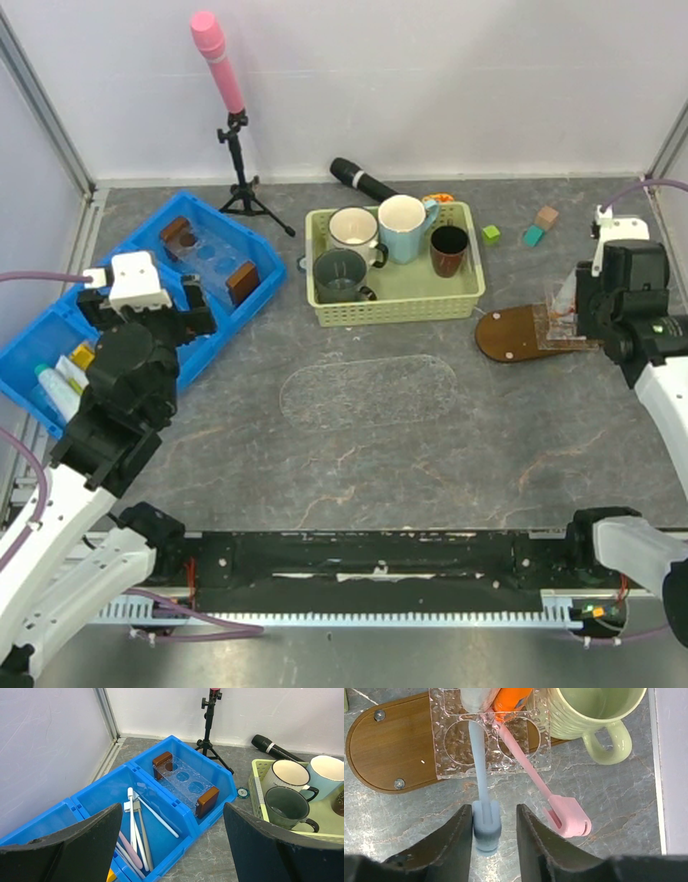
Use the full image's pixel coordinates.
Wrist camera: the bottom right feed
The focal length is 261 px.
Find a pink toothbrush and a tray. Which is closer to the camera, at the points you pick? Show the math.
Pink toothbrush: pixel (569, 815), depth ≈ 14.1 cm
Tray: pixel (397, 751), depth ≈ 28.8 cm
Depths: 14.1 < 28.8
Closer to the camera: pink toothbrush
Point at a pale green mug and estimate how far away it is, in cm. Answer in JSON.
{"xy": [592, 688], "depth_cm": 30.8}
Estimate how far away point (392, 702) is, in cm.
28.5
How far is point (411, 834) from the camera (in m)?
0.318
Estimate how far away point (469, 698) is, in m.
0.188
